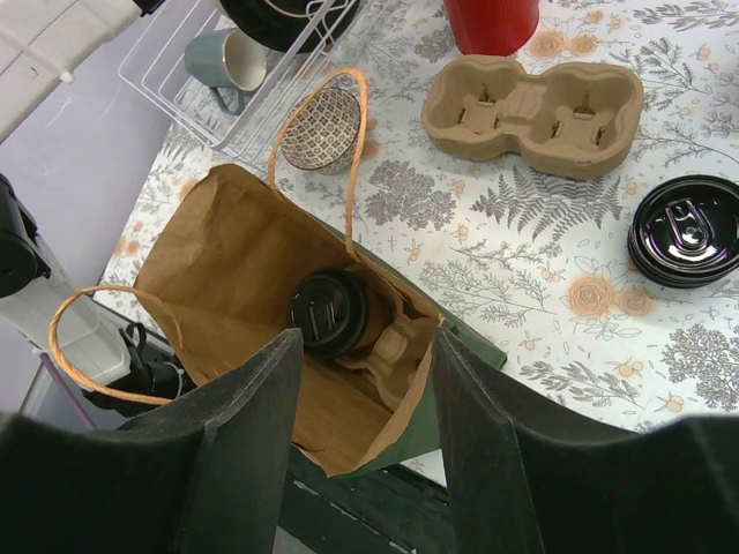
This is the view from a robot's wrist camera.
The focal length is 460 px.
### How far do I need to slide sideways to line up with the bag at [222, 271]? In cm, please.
Left: 12.3 cm

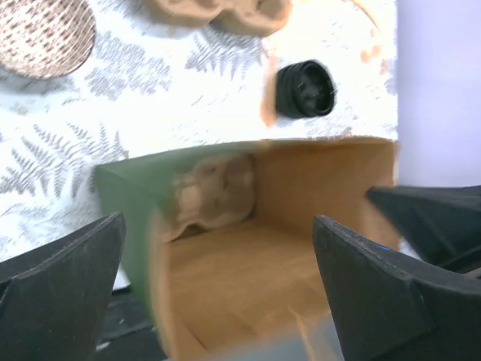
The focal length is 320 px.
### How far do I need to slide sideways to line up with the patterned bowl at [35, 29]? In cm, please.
Left: 21.0 cm

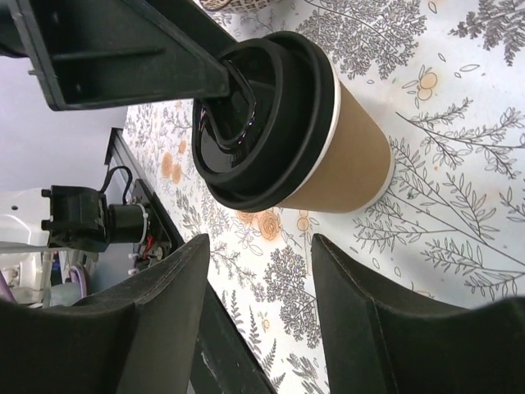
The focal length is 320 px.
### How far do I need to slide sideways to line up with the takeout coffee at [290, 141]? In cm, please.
Right: 1.3 cm

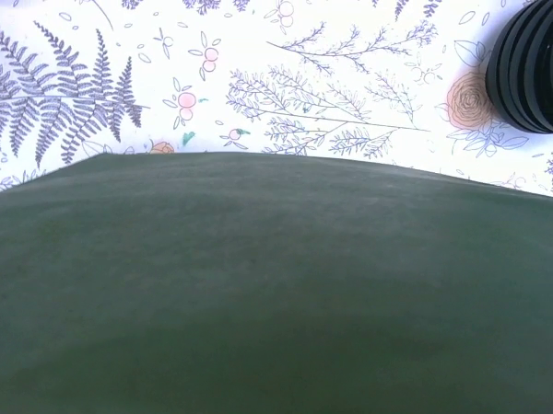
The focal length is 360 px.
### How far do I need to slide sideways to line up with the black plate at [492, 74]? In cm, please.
Right: 16.2 cm

